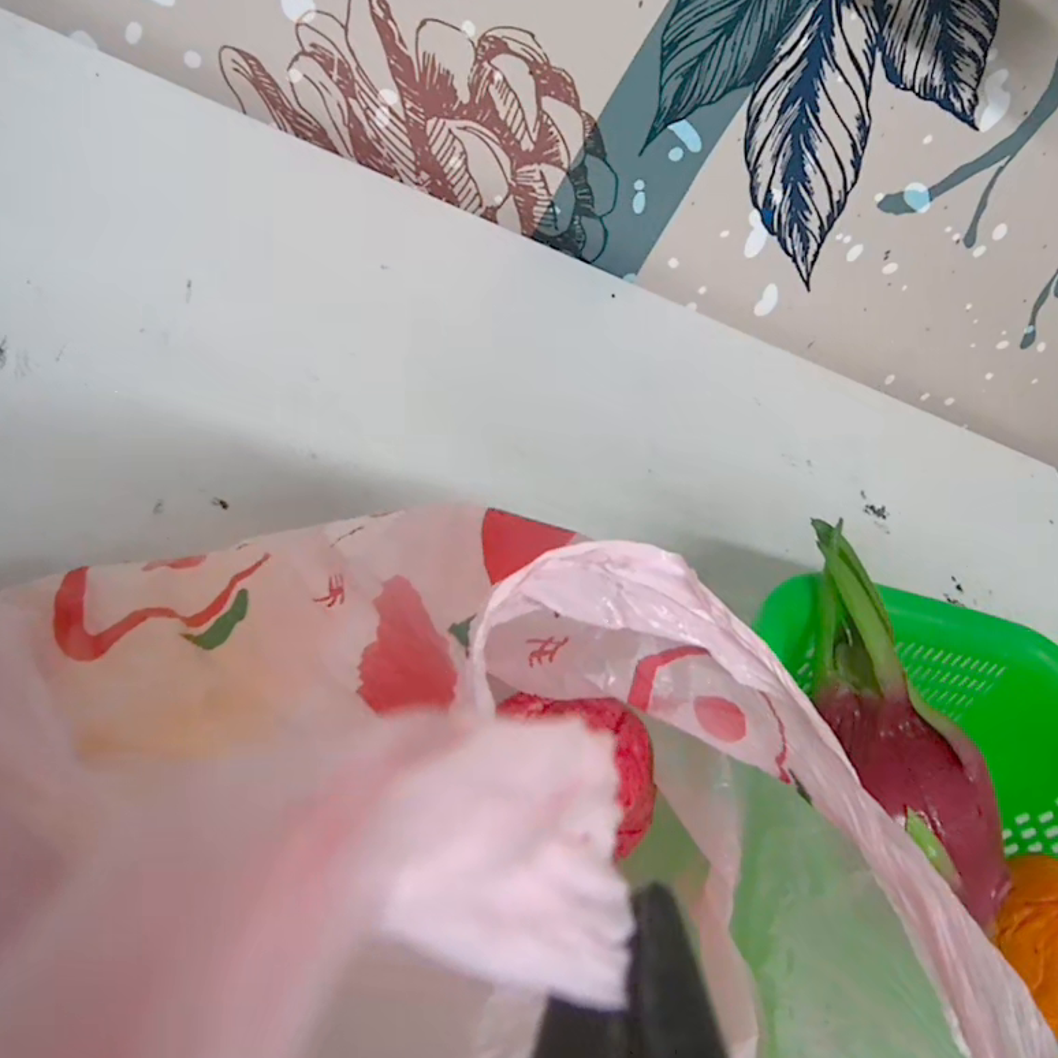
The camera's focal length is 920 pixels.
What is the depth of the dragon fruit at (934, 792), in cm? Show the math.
True size ≈ 14.0 cm
Edges: (816, 601), (1002, 900)
Apparent size = √((1002 − 816)² + (900 − 601)²) = 352 px
Depth = focal length × true size / apparent size = 920 × 14.0 / 352 = 36.6 cm
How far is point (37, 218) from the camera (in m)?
0.411
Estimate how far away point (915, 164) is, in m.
0.679
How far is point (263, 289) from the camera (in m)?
0.462
